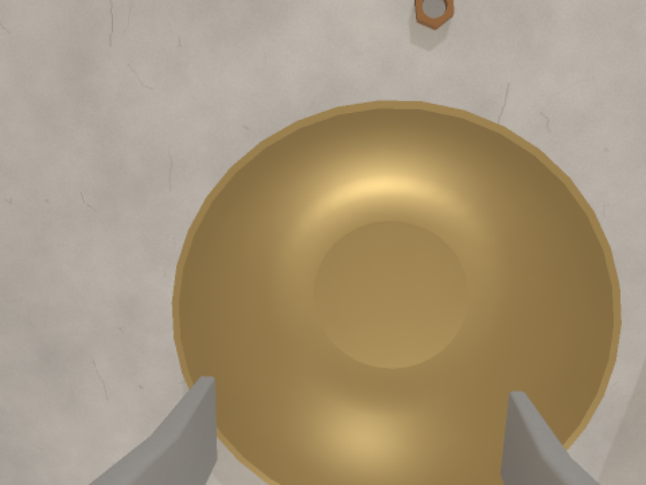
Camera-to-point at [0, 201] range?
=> 279 mm
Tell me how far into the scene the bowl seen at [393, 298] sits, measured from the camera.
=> 260 mm
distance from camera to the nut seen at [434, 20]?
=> 226 mm
